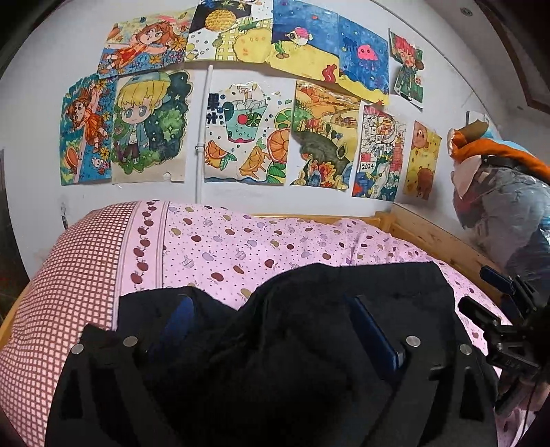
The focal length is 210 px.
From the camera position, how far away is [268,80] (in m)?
0.502

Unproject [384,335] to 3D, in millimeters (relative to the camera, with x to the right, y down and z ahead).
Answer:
(46, 39, 71)

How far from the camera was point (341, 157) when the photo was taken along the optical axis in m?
0.675

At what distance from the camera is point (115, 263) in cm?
24.9

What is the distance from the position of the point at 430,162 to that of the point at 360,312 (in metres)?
1.113

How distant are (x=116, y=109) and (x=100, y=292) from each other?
0.535 metres

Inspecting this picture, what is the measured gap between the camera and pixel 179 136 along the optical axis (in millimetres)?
509

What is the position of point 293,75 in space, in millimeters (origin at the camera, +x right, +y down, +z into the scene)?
(66, -500, 509)

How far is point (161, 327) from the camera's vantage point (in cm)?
7.5

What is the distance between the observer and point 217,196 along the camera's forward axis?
0.620 meters

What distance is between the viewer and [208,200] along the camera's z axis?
61.9 cm

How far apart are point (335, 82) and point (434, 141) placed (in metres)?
0.643

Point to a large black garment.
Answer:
(309, 316)

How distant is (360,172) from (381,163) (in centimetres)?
11.7

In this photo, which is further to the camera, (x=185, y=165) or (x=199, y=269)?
(x=185, y=165)

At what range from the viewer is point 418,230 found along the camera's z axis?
0.651 m

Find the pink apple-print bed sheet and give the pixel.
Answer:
(241, 244)

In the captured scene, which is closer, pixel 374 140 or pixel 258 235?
pixel 258 235

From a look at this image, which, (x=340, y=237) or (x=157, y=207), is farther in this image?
(x=340, y=237)
